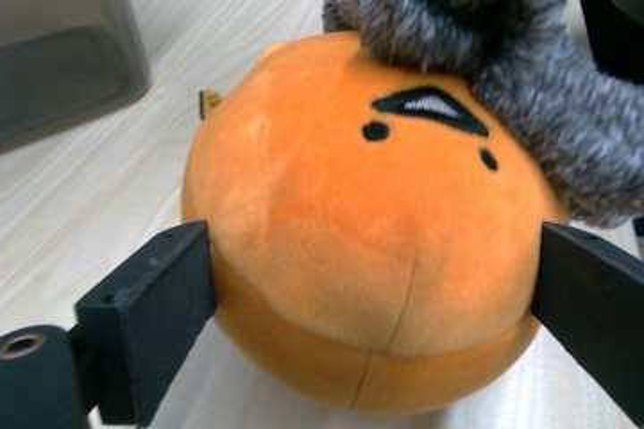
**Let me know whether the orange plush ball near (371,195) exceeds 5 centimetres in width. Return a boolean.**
true

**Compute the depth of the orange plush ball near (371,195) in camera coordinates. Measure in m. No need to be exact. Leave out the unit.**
0.08

